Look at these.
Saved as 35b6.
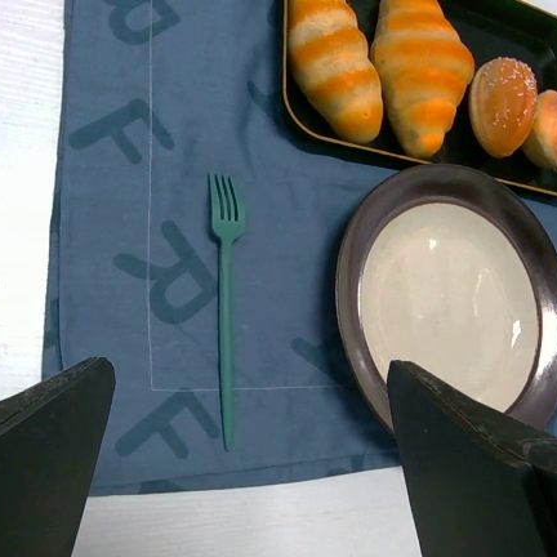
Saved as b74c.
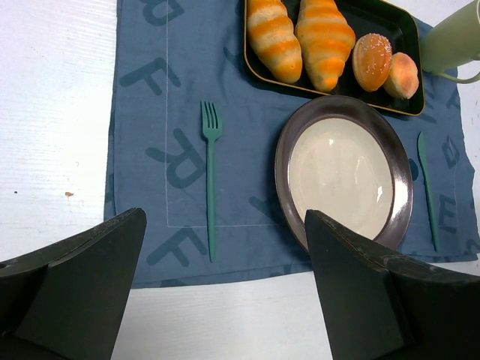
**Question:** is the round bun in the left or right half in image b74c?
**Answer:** Right.

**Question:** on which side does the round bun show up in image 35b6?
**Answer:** Right.

